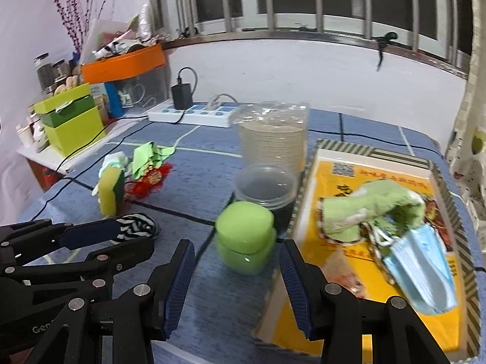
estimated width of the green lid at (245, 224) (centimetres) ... 5.1
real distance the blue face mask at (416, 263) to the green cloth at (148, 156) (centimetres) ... 42.3
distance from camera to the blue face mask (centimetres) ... 13.8
